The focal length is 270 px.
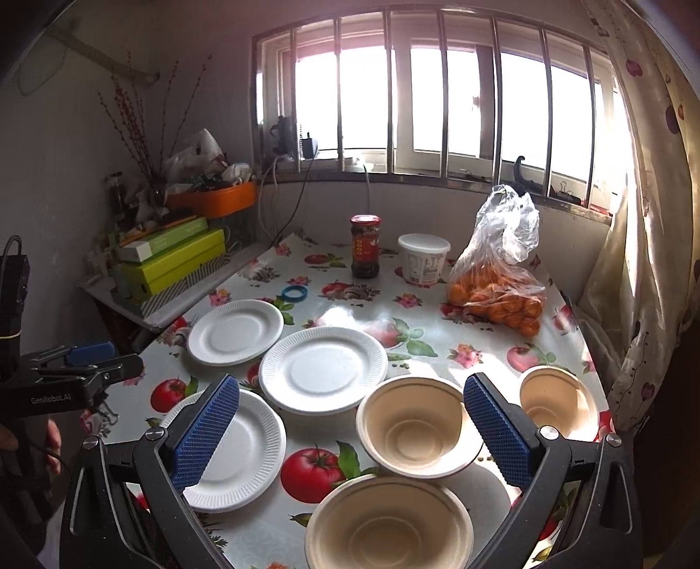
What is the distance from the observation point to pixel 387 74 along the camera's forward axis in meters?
0.504

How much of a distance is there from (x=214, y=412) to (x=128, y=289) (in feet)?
2.300

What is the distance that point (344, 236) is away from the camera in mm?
773

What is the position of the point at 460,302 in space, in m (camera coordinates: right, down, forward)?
(0.210, 0.010, 0.478)

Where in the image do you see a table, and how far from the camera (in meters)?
(460, 333), 0.428 meters

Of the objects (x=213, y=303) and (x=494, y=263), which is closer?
(x=494, y=263)

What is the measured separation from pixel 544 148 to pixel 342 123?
558 mm

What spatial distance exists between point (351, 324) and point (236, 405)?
359 mm

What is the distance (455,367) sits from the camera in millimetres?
362

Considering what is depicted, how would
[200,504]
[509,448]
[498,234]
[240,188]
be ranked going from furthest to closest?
[240,188]
[498,234]
[200,504]
[509,448]

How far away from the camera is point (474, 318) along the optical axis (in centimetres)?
46.5

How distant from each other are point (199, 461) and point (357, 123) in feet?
2.633

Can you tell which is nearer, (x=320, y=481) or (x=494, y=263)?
(x=320, y=481)

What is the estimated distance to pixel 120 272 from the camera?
0.517 m

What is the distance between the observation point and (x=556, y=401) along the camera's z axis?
0.845 feet

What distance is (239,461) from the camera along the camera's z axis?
23.9 centimetres

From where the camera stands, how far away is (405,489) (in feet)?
0.610

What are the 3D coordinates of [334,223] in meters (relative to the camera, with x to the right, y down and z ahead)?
(-0.043, -0.216, 0.763)
